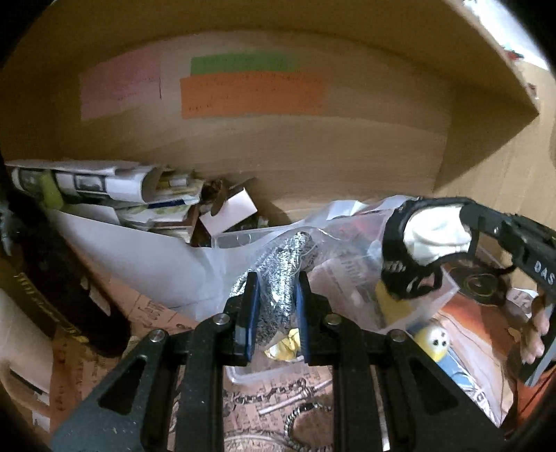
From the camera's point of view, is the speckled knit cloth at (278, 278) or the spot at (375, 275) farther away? The spot at (375, 275)
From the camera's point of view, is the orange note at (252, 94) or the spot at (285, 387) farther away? The orange note at (252, 94)
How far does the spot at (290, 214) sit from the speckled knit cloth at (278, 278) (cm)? 26.8 cm
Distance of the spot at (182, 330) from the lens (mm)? 197 mm
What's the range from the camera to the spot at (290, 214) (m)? 0.381 m
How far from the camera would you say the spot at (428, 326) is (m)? 0.182 m
